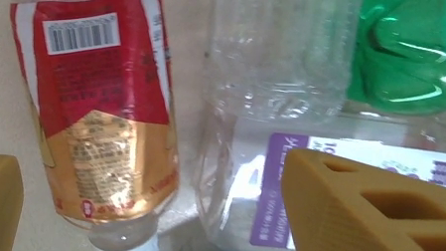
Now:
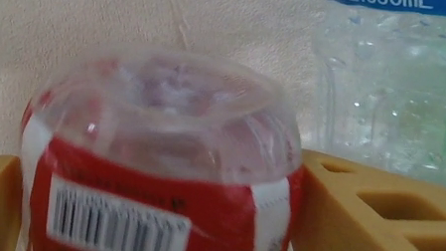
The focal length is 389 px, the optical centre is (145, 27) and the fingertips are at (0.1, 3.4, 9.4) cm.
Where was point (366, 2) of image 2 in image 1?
out of view
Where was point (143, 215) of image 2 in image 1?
[94, 21]
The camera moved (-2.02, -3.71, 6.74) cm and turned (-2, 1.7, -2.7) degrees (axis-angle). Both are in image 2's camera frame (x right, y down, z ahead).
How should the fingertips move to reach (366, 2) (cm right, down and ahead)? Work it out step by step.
Same point in image 1: out of view, so can't triangulate
Depth by eye ≈ 8.4 cm
Right of the camera = (x − centre x) × depth / focal length = (366 − 145) × 8.4 / 389 = 4.8 cm
Down from the camera = (y − centre y) × depth / focal length = (2 − 27) × 8.4 / 389 = -0.5 cm
Offset = (right, down, depth) − fingertips = (4.8, -0.5, 8.4) − (0.1, 3.4, 9.4) = (4.7, -3.9, -1.0) cm
Would the fingertips close on that exact spot? no
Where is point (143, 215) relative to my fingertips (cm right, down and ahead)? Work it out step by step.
Same point in image 1: (94, 21)
Lens distortion: small
With the camera's turn undone = (94, 21) rotated by (2, -1.7, 2.7) degrees = (83, 5)
Shift in y = 5 − 215 = -210 px
Pixels from centre = 5 − 27 = -22 px
Depth = (focal length × move down − pixels from centre × move ahead) / shift = (389 × (-3.71) − (-22) × 6.74) / (-210) = (-1443.19 − (-148.28)) / (-210) = -1294.91 / (-210) = 6.2 cm
Right of the camera = (x − centre x) × depth / focal length = (143 − 145) × 6.2 / 389 = 0.0 cm
Down from the camera = (y − centre y) × depth / focal length = (215 − 27) × 6.2 / 389 = 3.0 cm
Offset = (right, down, depth) − fingertips = (0.0, 3.0, 6.2) − (0.1, 3.4, 9.4) = (-0.1, -0.4, -3.2) cm
Would the fingertips close on that exact spot? no
